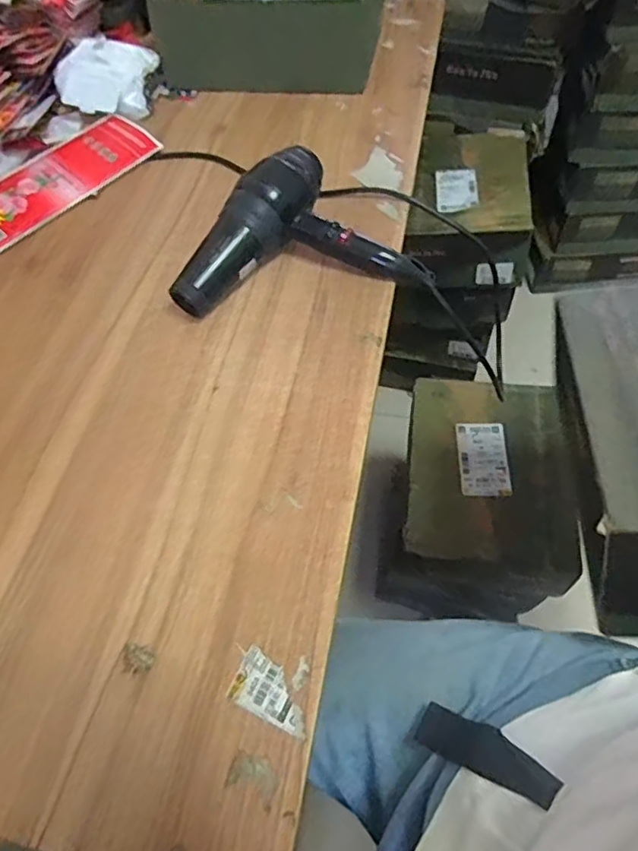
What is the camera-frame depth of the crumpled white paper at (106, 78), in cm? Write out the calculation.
Edges: (53, 73), (144, 93)
Real size across the line of sight ≈ 14.0 cm
Size in the image = sqrt((144 - 53)^2 + (93 - 73)^2) = 93 px
Focal length ≈ 590 px
Distance from the camera = focal length * real size / size in the image = 590 * 14.0 / 93 = 88.8 cm
